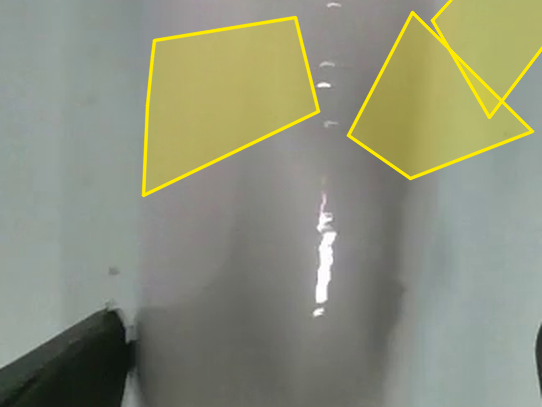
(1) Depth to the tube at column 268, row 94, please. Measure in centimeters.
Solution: 13.4 centimetres
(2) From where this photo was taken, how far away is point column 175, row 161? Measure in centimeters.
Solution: 14.3 centimetres
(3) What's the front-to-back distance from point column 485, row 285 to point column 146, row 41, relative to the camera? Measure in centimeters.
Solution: 2.8 centimetres
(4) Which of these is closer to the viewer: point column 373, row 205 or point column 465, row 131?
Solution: Point column 373, row 205
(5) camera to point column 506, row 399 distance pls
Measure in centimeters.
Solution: 17.8 centimetres
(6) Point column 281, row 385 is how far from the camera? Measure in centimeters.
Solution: 13.6 centimetres
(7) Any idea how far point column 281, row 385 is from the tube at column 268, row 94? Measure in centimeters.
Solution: 5.5 centimetres
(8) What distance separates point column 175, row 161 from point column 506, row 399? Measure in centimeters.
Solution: 10.4 centimetres
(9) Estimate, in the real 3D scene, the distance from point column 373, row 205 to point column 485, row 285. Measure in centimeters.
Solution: 5.5 centimetres
